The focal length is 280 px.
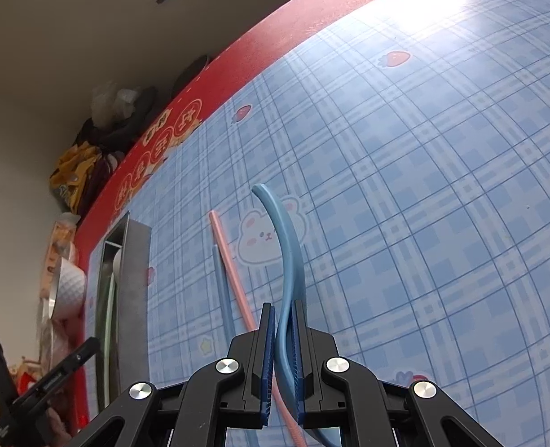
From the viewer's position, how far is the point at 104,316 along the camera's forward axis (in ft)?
1.01

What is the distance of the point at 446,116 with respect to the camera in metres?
0.15

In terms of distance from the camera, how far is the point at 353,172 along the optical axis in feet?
0.60

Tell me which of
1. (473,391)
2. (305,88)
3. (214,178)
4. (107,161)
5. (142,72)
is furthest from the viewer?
(142,72)

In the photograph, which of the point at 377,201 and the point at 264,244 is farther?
the point at 264,244

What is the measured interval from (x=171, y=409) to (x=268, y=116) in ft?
0.87

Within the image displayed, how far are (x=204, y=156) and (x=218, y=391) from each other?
0.29m

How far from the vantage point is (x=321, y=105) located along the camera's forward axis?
8.92 inches

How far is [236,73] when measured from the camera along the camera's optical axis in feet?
1.21

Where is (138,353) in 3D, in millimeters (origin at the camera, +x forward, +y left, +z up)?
(251, 150, -138)

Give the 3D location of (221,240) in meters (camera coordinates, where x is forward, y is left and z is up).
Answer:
(0.233, 0.046, -0.014)

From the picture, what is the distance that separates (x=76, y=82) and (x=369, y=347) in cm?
146.1

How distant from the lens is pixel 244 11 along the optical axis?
0.90m

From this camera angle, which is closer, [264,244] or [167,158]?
[264,244]

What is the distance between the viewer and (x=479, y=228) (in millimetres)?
118

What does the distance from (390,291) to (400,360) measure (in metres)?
0.04

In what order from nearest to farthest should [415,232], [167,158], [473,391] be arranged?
[473,391]
[415,232]
[167,158]

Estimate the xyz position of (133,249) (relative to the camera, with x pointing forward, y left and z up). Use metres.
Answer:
(0.307, 0.173, -0.029)

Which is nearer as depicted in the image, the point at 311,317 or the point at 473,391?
the point at 473,391

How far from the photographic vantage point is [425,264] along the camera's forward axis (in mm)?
131

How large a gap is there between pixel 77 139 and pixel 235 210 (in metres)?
1.16

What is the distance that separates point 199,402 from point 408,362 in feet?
0.36

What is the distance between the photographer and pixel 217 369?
73 millimetres
